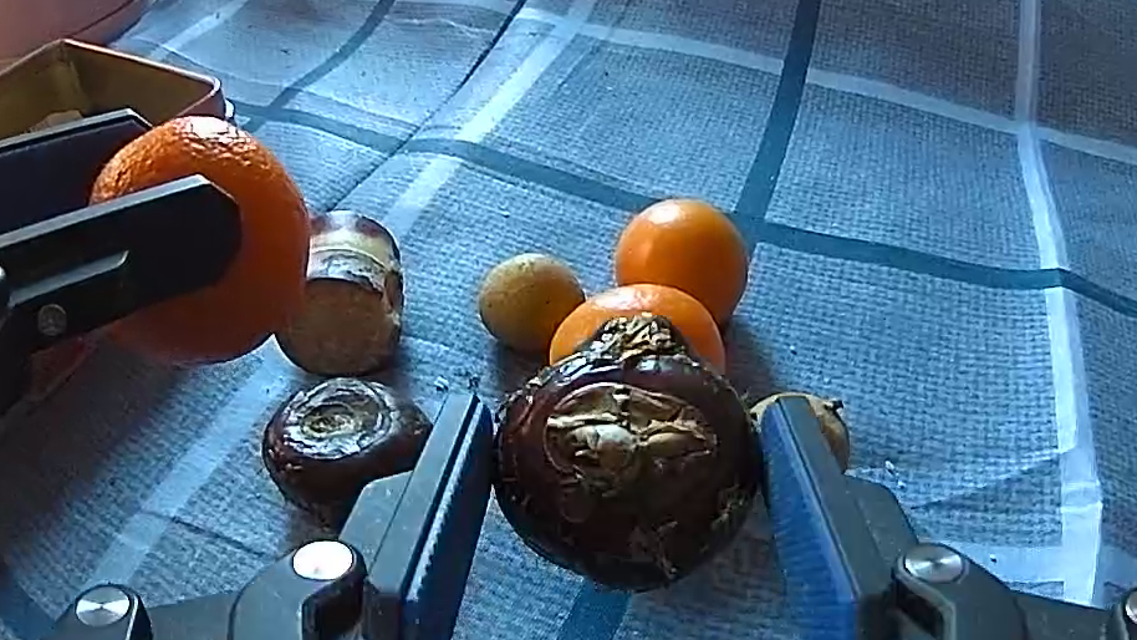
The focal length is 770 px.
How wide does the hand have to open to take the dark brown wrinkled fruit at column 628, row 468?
About 41 millimeters, judging by the image.
